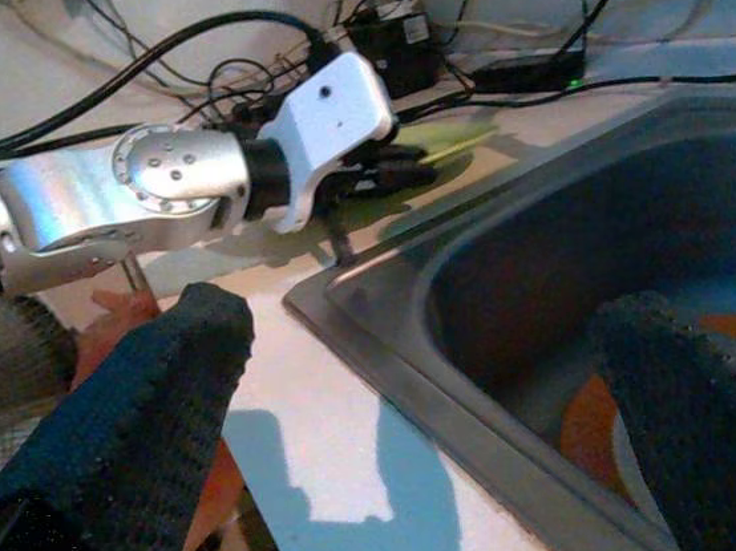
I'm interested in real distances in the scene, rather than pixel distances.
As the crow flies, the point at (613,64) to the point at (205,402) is 60.9 centimetres.
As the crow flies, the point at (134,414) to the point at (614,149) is 43.1 centimetres.
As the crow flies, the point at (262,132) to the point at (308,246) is 10.6 centimetres.
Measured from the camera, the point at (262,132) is 31.8 centimetres away.
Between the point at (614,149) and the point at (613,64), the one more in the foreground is the point at (614,149).
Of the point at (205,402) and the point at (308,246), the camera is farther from the point at (308,246).
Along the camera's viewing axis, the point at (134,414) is 6.5 centimetres out.
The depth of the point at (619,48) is 55.0 centimetres.
